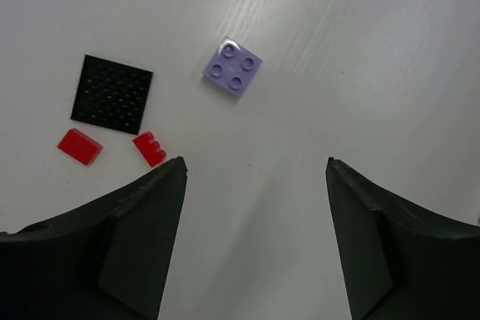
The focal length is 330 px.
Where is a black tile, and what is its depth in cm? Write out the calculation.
Location: (113, 89)
Edge pixels: (78, 87), (145, 103)
Span in the image = sqrt((145 - 78)**2 + (103 - 87)**2) = 69 px
True span ~ 4.7 cm
Distance from the camera = focal length * true span / span in the image = 330 * 4.7 / 69 = 22.5 cm
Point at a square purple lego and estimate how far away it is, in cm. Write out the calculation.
Location: (232, 68)
Edge pixels: (220, 86), (244, 48)
Span in the image = sqrt((244 - 220)**2 + (86 - 48)**2) = 45 px
True span ~ 3.1 cm
Distance from the camera = focal length * true span / span in the image = 330 * 3.1 / 45 = 22.7 cm
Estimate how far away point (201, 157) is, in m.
0.250
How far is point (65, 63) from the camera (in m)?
0.231
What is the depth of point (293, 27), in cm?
25.2
